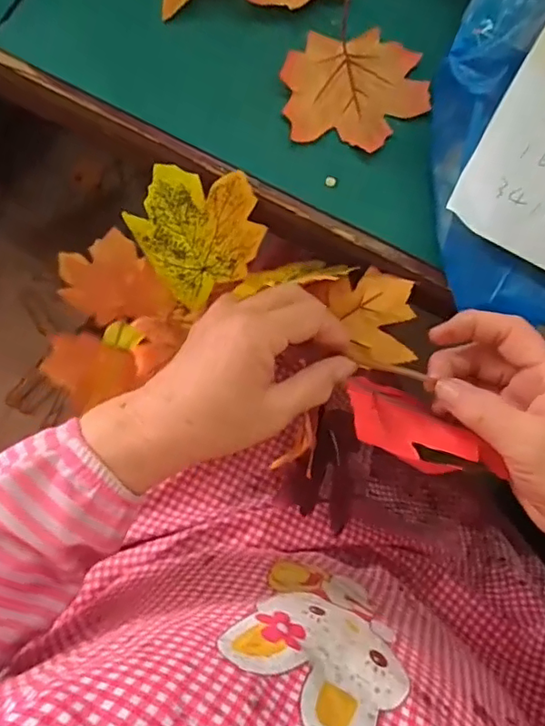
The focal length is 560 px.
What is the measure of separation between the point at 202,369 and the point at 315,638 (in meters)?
0.14

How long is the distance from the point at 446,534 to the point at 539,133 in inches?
14.22

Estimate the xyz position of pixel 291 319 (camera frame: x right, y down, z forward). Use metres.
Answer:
(0.010, -0.023, 0.297)

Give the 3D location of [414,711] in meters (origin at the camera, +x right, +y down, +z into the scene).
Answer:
(0.060, 0.147, 0.235)

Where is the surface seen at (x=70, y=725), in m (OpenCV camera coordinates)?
(-0.058, 0.104, 0.160)

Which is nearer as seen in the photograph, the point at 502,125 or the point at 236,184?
the point at 502,125

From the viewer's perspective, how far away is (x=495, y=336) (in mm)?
298

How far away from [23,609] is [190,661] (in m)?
0.12

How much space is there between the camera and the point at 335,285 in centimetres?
36.6

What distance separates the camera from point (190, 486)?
1.284ft

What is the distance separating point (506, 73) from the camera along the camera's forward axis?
289 mm

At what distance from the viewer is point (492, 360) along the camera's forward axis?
31.5 cm

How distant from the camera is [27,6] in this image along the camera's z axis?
36.9 cm

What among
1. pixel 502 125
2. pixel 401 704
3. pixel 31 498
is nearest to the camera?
pixel 401 704

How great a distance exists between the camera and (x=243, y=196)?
0.34 m

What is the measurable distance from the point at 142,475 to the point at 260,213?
178 millimetres

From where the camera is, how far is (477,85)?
295 millimetres

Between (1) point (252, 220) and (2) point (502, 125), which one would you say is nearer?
(2) point (502, 125)

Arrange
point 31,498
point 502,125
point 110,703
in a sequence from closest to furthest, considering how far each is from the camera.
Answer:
point 110,703, point 31,498, point 502,125

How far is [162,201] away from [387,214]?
137 millimetres

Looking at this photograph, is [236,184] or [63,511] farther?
[236,184]

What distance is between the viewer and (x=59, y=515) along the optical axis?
0.854ft

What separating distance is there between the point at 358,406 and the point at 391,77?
21.6 centimetres
